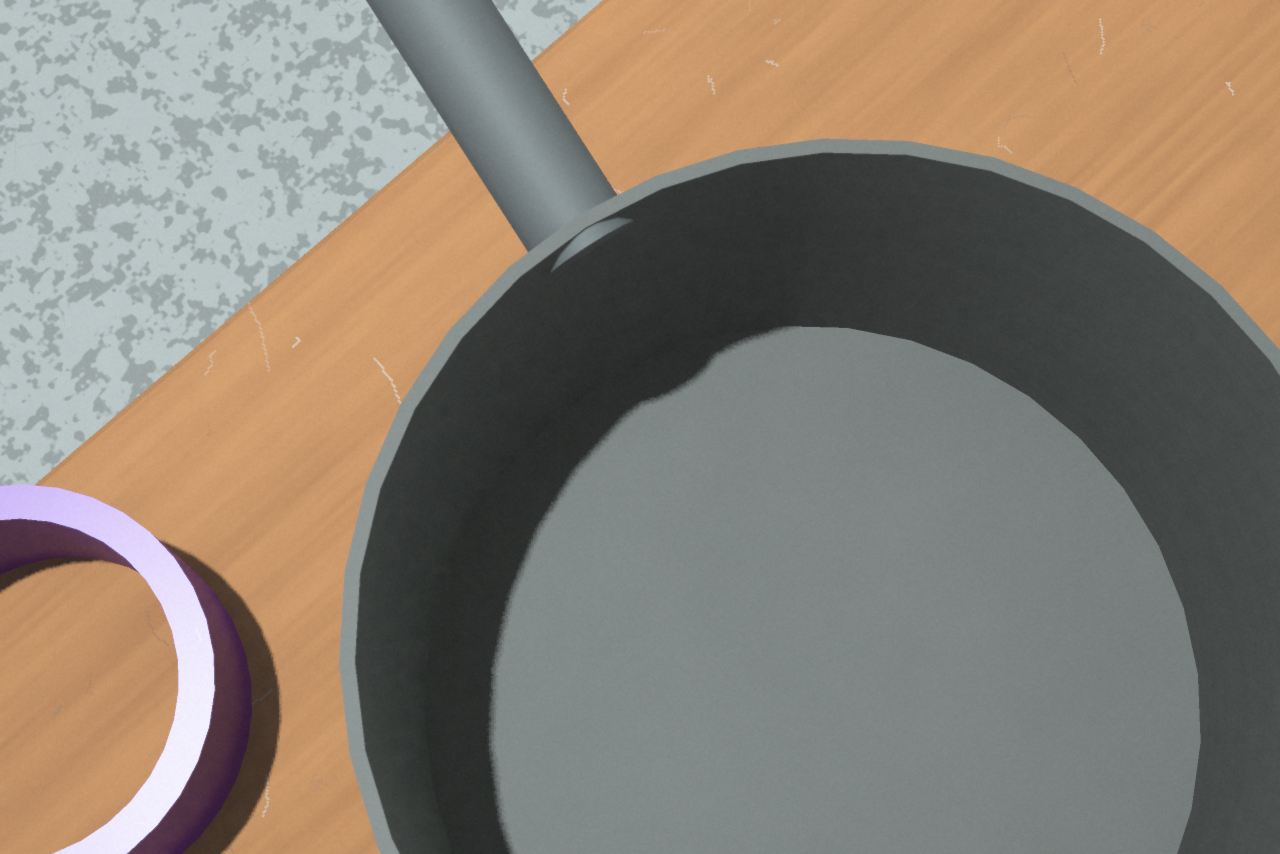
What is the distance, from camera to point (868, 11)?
1.795ft

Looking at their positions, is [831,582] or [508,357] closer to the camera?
[508,357]

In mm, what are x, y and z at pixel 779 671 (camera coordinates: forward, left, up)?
(500, -34, -59)

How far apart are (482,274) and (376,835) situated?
0.187m

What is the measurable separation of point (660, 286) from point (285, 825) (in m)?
0.158

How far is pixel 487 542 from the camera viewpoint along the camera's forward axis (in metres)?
0.507

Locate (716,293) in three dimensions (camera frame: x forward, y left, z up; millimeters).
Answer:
(488, -18, 32)

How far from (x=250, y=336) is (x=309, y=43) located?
31.98 inches

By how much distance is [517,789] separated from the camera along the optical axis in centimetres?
49.3

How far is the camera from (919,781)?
1.622ft

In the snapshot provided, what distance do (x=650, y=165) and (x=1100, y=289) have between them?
140 mm

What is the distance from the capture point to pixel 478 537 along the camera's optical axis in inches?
19.99

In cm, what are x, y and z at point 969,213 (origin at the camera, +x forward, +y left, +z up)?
(43.7, -7.0, 4.5)

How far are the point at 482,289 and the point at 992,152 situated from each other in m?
0.138

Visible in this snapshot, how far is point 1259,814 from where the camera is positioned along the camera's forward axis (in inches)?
17.34

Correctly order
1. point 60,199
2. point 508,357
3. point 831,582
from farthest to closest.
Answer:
point 60,199
point 831,582
point 508,357

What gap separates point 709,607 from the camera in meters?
0.504

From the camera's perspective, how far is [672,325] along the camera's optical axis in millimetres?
500

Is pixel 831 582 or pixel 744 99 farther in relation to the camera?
pixel 744 99

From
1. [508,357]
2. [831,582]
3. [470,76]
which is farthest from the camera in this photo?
[831,582]

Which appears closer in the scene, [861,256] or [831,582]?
[861,256]

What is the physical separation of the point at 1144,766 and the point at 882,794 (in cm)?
6.4

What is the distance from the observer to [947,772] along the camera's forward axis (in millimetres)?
495
